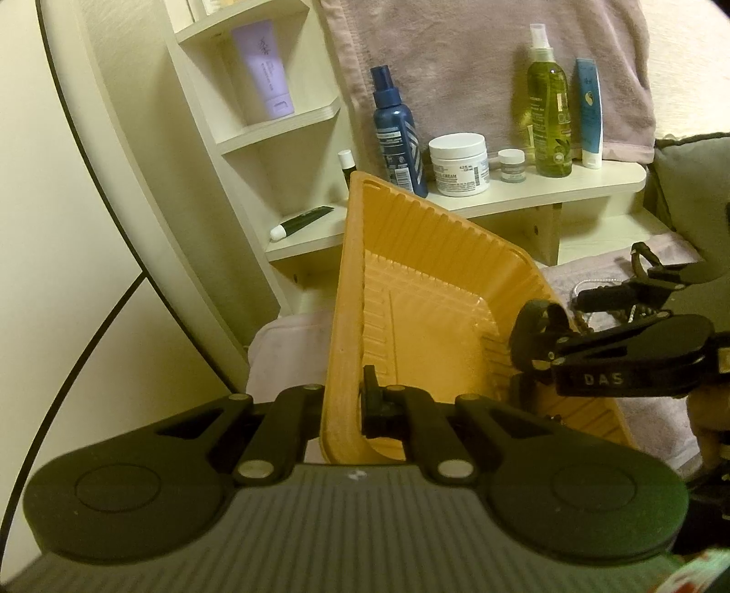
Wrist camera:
The small jar seen at x=511, y=165 appears at a camera distance of 330 millimeters.
The orange plastic tray seen at x=411, y=256 has a depth from the camera of 319 millimeters.
The spot at x=488, y=136 has a depth from the camera of 345 millimeters.
The distance between the lens and the blue tube seen at x=589, y=114 is 295 millimeters.
The segment joining the cream shelf seen at x=525, y=196 and the green bottle seen at x=548, y=114 has a length of 101 millimeters.
The vector from the white jar seen at x=459, y=164 to the spot at x=354, y=418 has a length of 295 millimeters.
The estimated distance from the blue tube seen at x=589, y=114 to the small jar seen at x=511, y=165 is 135 millimeters.
